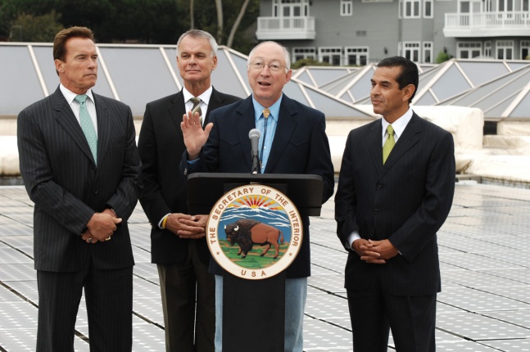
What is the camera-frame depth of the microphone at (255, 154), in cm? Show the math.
Edge pixels: (254, 128), (254, 174)
True size across the line of sight: about 23.6 cm
Size in pixels = 174 - 128 = 46 px
Focal length: about 1080 px
Distance from the camera = focal length * true size / size in pixels = 1080 * 23.6 / 46 = 554.1 cm
